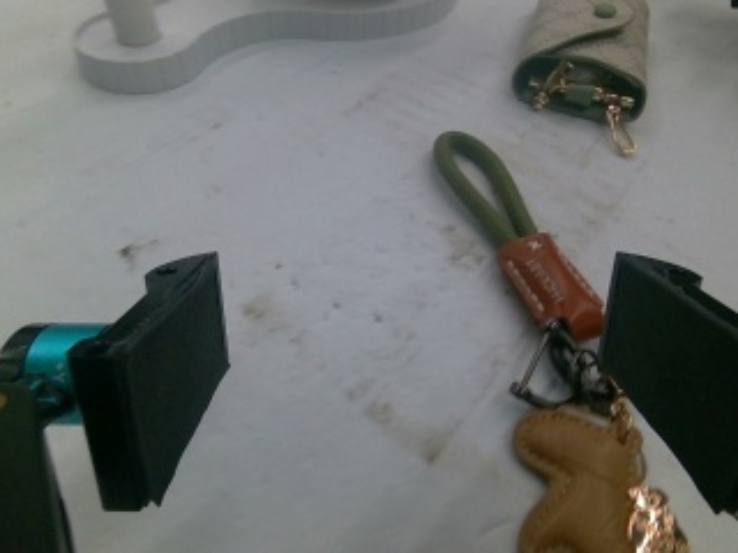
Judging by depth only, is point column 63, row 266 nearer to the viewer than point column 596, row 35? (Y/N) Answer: Y
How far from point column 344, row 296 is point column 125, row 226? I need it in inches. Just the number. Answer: 3.3
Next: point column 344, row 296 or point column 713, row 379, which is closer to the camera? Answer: point column 713, row 379
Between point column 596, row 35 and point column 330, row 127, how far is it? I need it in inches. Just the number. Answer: 5.2
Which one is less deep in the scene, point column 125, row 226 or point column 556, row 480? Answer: point column 556, row 480
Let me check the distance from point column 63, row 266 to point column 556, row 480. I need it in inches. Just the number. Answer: 6.5
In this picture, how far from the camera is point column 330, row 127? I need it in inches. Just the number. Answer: 8.7
